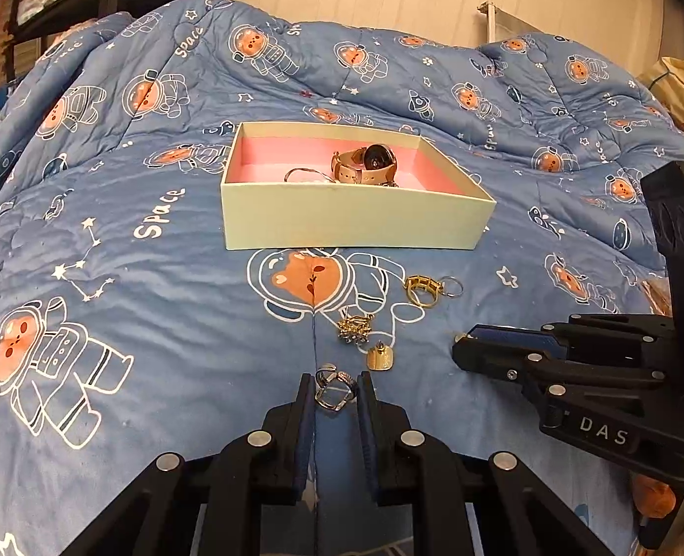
estimated depth of pixel <126, 193> (centimeters) = 22.4
measured depth of pixel <429, 342> (centimeters) = 16.1
depth to pixel <169, 286> (centimeters) = 15.7
